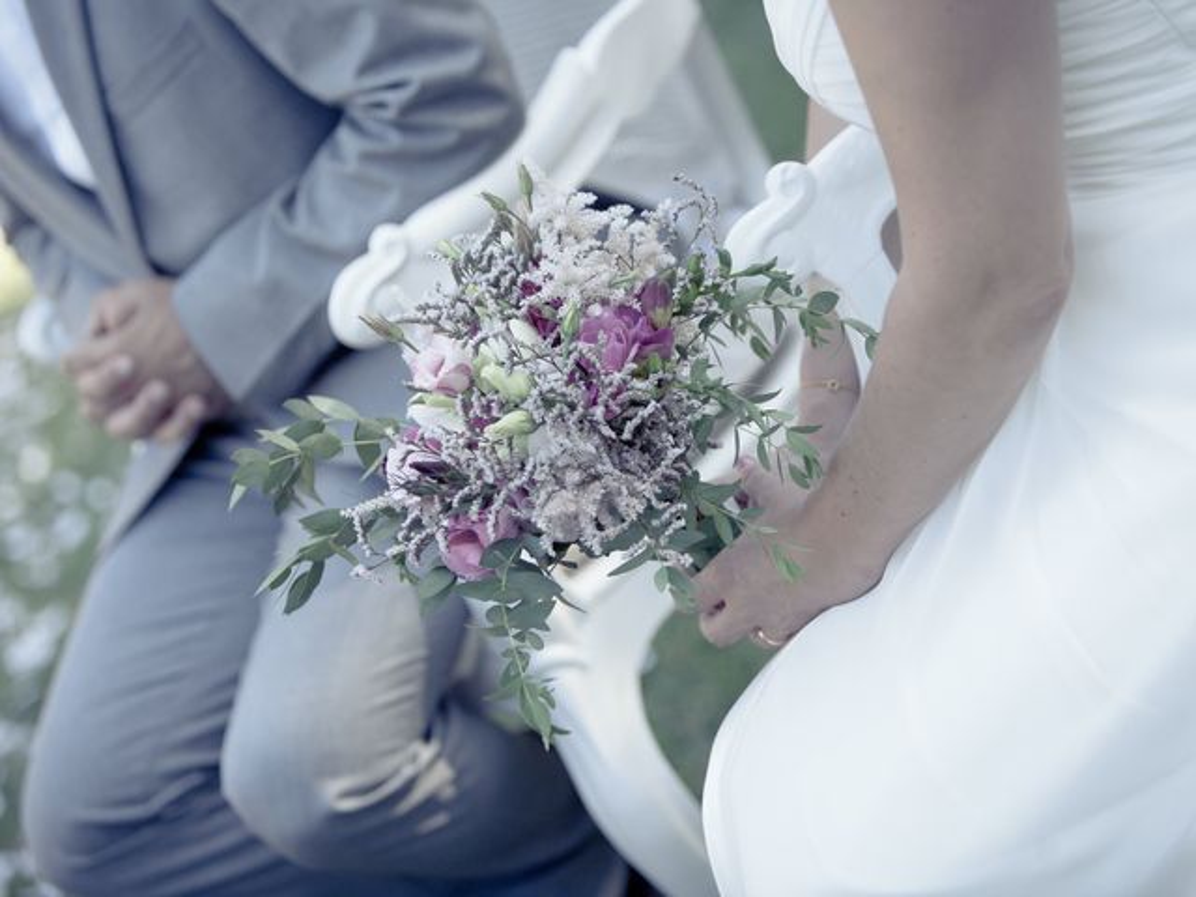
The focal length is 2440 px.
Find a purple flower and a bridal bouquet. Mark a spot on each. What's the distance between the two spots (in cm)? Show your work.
Purple flower: at (625, 337), depth ≈ 150.0 cm
Bridal bouquet: at (554, 417), depth ≈ 149.0 cm
Offset across the image ≈ 6.6 cm
Depth offset = 150.0 - 149.0 = 1.0 cm
Straight-line distance = √(offset across the image² + depth offset²) = √(6.6² + 1.0²) = 6.7 cm
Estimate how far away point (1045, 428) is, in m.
1.58
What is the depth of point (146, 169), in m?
2.12
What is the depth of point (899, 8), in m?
1.40
